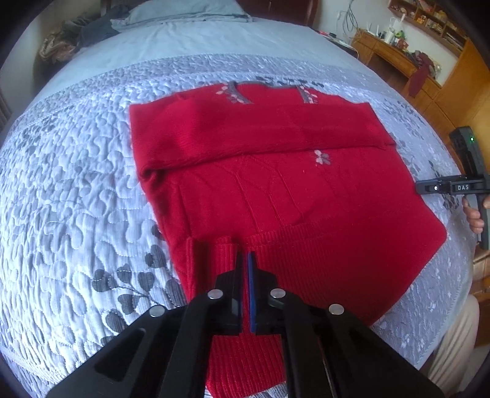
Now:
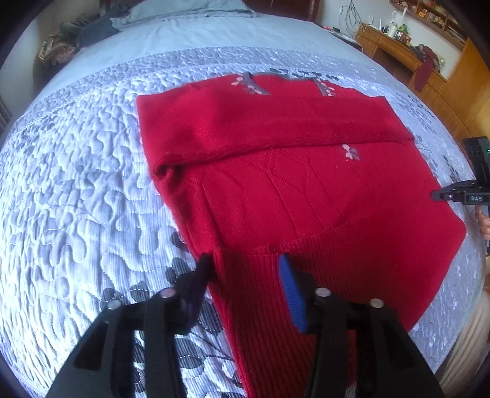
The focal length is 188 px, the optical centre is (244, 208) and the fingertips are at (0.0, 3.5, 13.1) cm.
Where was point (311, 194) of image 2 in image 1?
[275, 195]
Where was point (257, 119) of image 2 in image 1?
[234, 128]
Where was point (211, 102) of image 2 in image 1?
[193, 112]
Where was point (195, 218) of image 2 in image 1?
[171, 213]
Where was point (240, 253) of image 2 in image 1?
[206, 242]
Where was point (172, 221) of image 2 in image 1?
[153, 216]
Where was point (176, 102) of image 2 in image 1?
[163, 112]
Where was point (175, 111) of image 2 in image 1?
[161, 120]
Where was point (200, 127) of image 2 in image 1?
[182, 136]
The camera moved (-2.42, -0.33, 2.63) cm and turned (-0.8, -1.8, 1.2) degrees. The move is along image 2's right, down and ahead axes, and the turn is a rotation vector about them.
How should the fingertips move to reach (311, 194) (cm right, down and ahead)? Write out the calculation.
In image 1: (275, 195)
Lens distortion: too large to triangulate
Depth ≈ 16.3 cm
Right of the camera ≈ 6.1 cm
Down from the camera ≈ -1.3 cm
From the fingertips = (right, down, depth) - fingertips = (6.1, -1.3, 16.3) - (0.0, 3.5, 13.1) = (6.1, -4.8, 3.2) cm
Between the fingers? no
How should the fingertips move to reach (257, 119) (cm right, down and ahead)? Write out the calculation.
In image 1: (234, 128)
Lens distortion: too large to triangulate
Depth ≈ 20.3 cm
Right of the camera ≈ 1.6 cm
Down from the camera ≈ -10.4 cm
From the fingertips = (right, down, depth) - fingertips = (1.6, -10.4, 20.3) - (0.0, 3.5, 13.1) = (1.6, -13.9, 7.2) cm
Between the fingers? no
